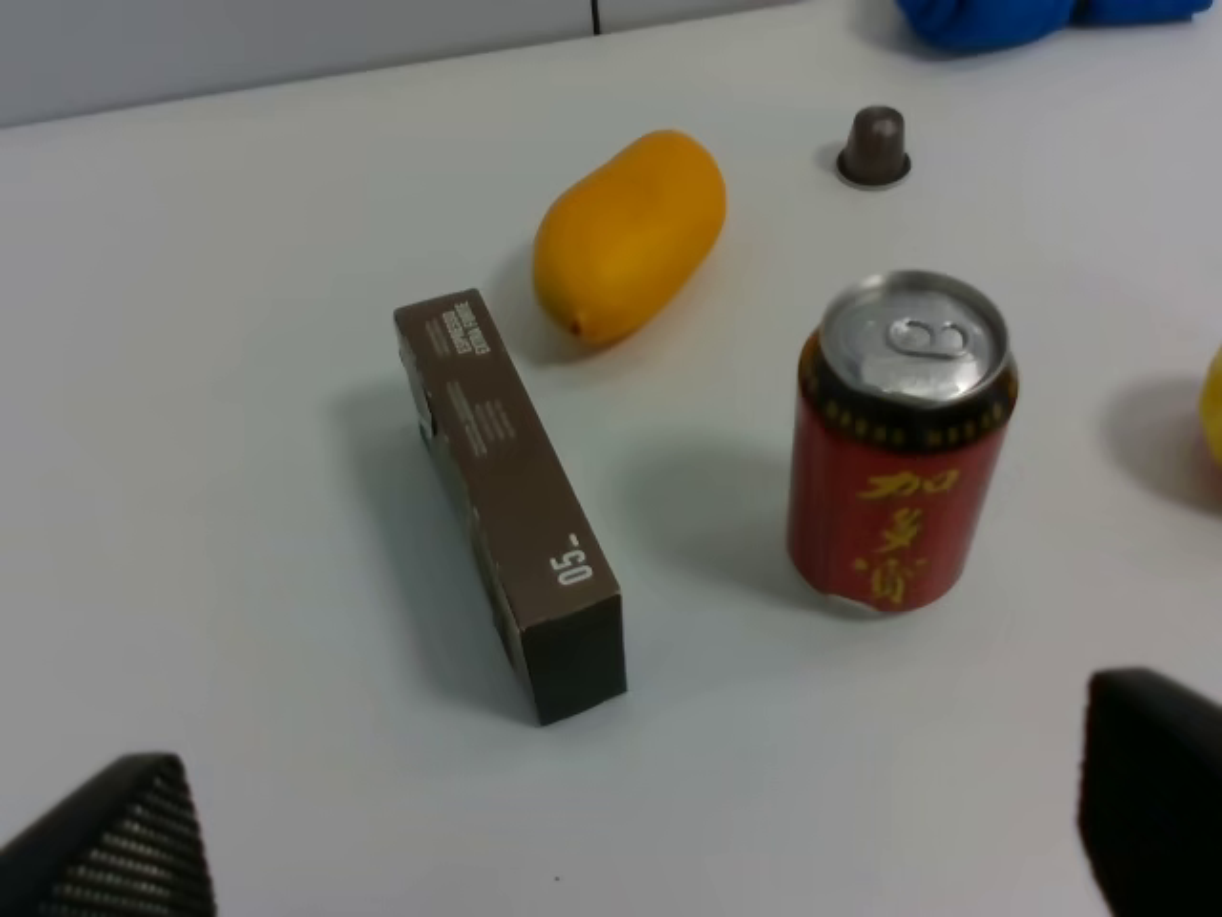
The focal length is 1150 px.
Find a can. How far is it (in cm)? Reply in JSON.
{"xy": [902, 446], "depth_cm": 33.9}
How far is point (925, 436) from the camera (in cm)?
33.6
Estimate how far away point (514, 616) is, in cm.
35.3
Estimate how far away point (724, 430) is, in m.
0.478
